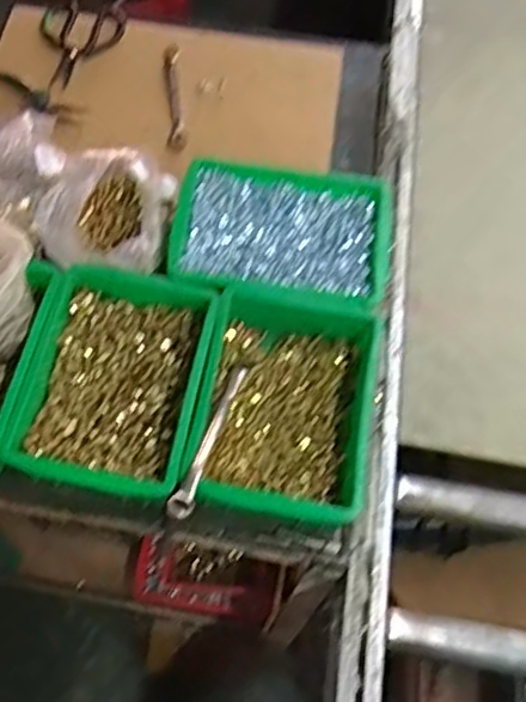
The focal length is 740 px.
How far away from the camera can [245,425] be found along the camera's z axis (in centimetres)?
81.5

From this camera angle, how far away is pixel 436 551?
102.6 cm

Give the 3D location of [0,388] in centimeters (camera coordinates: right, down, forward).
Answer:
(-27.9, 4.0, 76.5)

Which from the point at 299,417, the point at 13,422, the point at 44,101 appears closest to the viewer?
the point at 13,422

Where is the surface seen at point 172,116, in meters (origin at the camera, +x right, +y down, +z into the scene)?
(-0.127, -0.322, 1.029)

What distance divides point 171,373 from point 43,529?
467mm

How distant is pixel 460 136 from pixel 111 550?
798mm

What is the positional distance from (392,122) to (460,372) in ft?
1.334

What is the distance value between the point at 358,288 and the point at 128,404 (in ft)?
0.961

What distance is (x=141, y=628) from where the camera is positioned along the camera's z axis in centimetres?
120.5

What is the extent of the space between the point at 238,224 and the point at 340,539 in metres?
0.391

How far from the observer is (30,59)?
1096 mm

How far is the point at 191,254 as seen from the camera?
2.893ft

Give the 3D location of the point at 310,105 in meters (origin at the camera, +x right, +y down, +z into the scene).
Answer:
(0.063, -0.342, 1.070)

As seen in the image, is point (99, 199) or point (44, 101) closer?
point (99, 199)

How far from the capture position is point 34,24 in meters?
1.103

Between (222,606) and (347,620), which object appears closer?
(347,620)

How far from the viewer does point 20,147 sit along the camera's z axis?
838 mm

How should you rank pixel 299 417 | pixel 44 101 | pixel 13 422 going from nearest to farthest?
1. pixel 13 422
2. pixel 299 417
3. pixel 44 101

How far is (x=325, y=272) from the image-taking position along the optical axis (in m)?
0.897

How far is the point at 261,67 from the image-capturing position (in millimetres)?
1087

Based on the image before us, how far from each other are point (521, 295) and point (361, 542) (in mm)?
383

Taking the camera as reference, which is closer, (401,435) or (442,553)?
(401,435)
